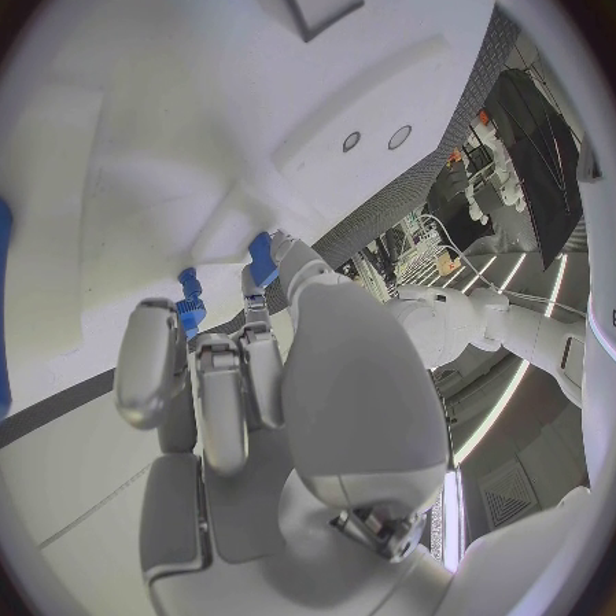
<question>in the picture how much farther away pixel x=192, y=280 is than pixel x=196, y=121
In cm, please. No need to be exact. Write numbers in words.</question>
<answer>Seven centimetres.</answer>
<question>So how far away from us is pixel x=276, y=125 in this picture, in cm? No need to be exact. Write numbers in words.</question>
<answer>Seven centimetres.</answer>
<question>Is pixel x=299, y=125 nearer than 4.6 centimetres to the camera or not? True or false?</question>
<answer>False.</answer>
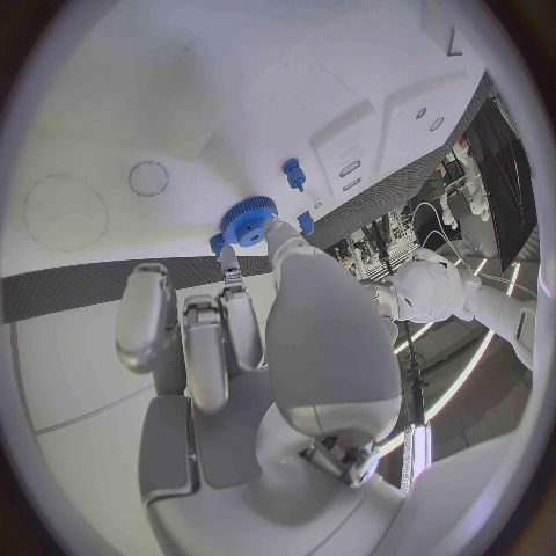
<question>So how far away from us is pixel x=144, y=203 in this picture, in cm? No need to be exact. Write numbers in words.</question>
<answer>Eight centimetres.</answer>
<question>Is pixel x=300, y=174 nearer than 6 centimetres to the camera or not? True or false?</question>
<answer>False.</answer>
